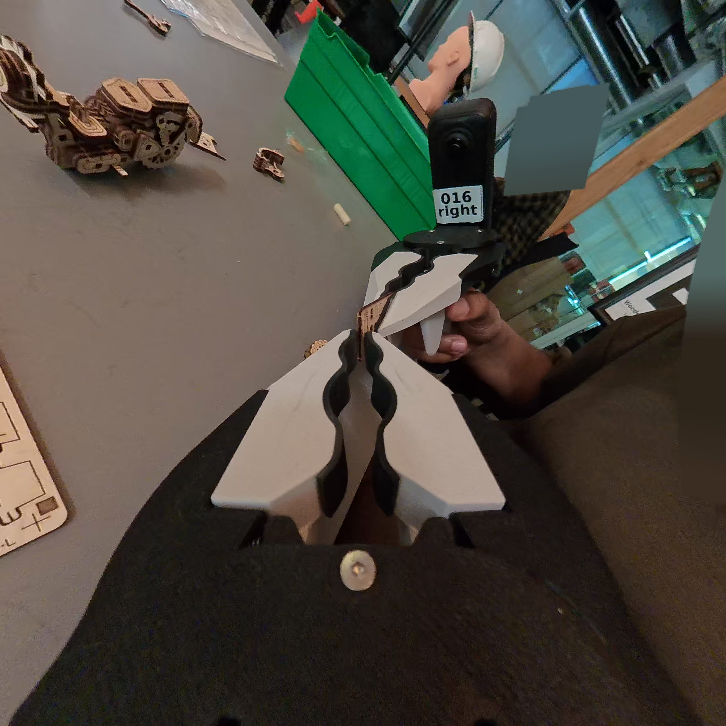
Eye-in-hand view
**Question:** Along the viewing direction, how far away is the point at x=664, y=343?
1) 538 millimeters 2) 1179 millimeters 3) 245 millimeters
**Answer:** 3) 245 millimeters

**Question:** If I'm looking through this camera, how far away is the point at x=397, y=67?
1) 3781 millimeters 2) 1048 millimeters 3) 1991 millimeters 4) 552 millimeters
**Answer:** 2) 1048 millimeters

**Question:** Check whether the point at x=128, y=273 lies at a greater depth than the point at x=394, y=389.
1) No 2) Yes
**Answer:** 2) Yes

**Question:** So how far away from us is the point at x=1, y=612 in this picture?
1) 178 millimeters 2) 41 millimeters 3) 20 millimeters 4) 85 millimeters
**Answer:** 4) 85 millimeters

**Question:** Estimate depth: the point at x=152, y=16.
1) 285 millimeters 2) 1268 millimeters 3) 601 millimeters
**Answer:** 1) 285 millimeters

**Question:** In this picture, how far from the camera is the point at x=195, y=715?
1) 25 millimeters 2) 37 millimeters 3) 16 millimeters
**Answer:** 2) 37 millimeters

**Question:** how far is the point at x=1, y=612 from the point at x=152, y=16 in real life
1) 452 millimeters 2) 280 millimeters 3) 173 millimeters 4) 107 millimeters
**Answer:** 1) 452 millimeters

